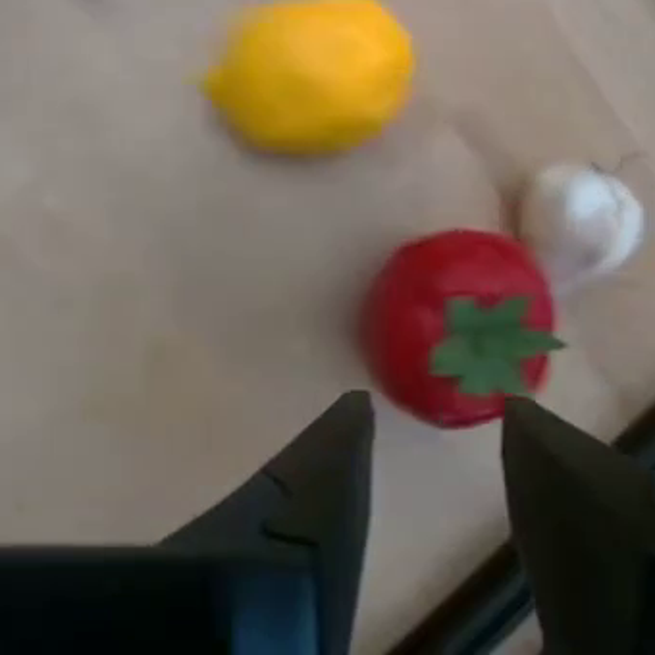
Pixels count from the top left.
Going sideways from the right border of the picture to the garlic bulb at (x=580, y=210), would the path cross the red fruit at (x=455, y=326)'s horizontal position?
no
Scanning the image from left to right, would you reach the garlic bulb after or before the gripper?
after
